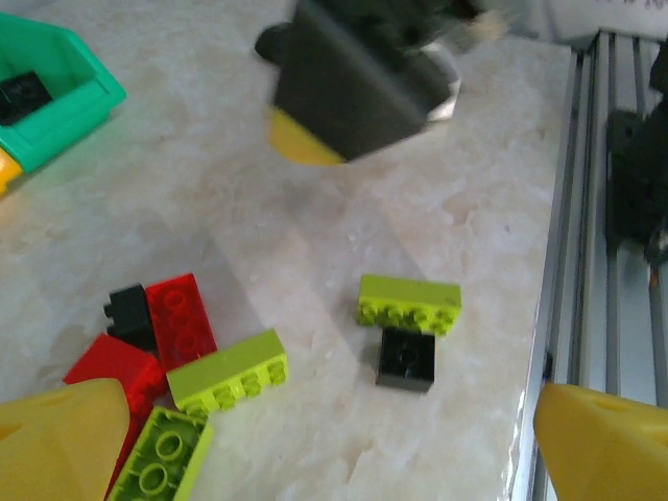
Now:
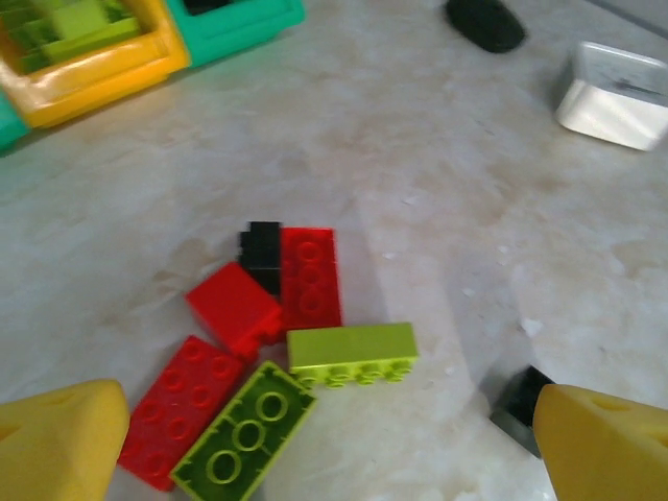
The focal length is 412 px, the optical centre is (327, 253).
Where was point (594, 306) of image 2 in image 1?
[437, 257]
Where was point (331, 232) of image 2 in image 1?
[192, 276]
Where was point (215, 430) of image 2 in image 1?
[121, 488]
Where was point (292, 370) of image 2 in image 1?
[179, 405]
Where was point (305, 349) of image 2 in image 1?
[182, 383]
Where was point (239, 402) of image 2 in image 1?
[138, 453]
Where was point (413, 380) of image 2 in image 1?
[298, 375]
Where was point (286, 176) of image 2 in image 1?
[145, 240]
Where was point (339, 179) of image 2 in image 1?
[195, 226]
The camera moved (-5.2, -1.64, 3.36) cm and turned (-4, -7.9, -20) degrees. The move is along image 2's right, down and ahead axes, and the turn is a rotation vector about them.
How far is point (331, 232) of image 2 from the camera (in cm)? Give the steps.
Match in image 1: (192, 276)
Lens distortion: small
With the camera's turn undone = (192, 276) rotated by (4, 7.9, 20) degrees = (256, 211)
Shift in x = 256 − 331 = -75 px
Pixels from centre = 256 − 327 = -71 px
Depth = (focal length × move right − pixels from centre × move ahead) ÷ shift = (412 × (-5.2) − (-71) × 3.36) ÷ (-75) = (-2142.4 − (-238.56)) ÷ (-75) = -1903.84 ÷ (-75) = 25.4 cm
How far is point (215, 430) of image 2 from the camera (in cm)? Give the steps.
Match in image 1: (121, 488)
Lens distortion: small
With the camera's turn undone = (121, 488) rotated by (4, 7.9, 20) degrees = (136, 372)
Shift in x = 136 − 215 = -79 px
Pixels from centre = 136 − 327 = -191 px
Depth = (focal length × move right − pixels from centre × move ahead) ÷ shift = (412 × (-5.2) − (-191) × 3.36) ÷ (-79) = (-2142.4 − (-641.76)) ÷ (-79) = -1500.64 ÷ (-79) = 19.0 cm
